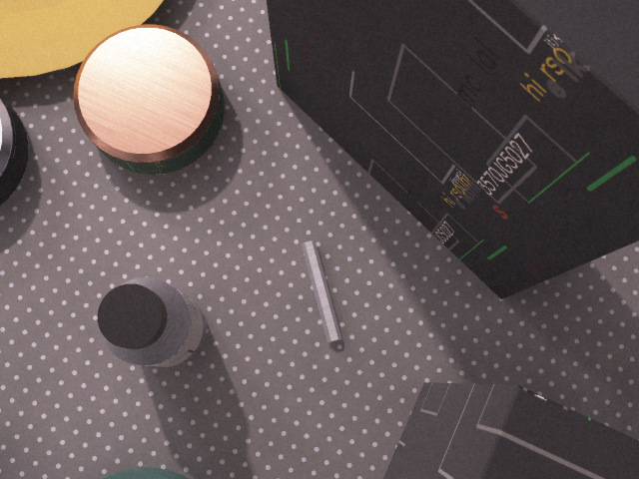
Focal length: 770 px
what's the real distance the can at pixel (149,99) to the spot at (452,242)

Close to 19.4 centimetres.

So how far away from us is the spot at (343,134) in this picture?

Depth: 44.6 centimetres.

Is the bottle at pixel (151,323) farther from the camera than the can at pixel (149,99), or is it the other way around?

The can.

What is the distance between the camera and the spot at (508,63)?

It's about 24.0 centimetres away.

Seen from the camera, which is farther off, the spot at (443,285) or the spot at (473,31)?

The spot at (443,285), it's more distant.

I wonder if the spot at (149,297) is further away from the camera than the spot at (452,242).

No

Estimate the distance from the camera to the spot at (114,154).

Somewhere near 43.9 centimetres.

Roughly how far is the spot at (443,285) from the bottle at pixel (151,323) in the actual scene?

My estimate is 18.5 centimetres.

